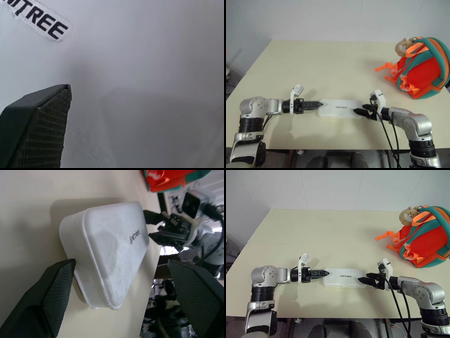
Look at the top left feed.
What's the z-distance of the point at (31, 64) from the camera?
roughly 13.2cm

What's the z-distance of the box near (126, 90) from the camera?
roughly 10.2cm

What's the z-distance of the point at (47, 108) from the camera?
roughly 8.3cm

What's the z-distance of the point at (32, 163) from the camera?
roughly 7.3cm

What's the z-distance of the point at (125, 59) from the camera?
roughly 10.6cm

What's the z-distance of the point at (50, 62) from the camera?
roughly 12.6cm

Along the viewing direction, how far away is the point at (121, 130)?
roughly 9.9cm

In this picture, how far from the camera is the point at (210, 77)?
roughly 8.9cm

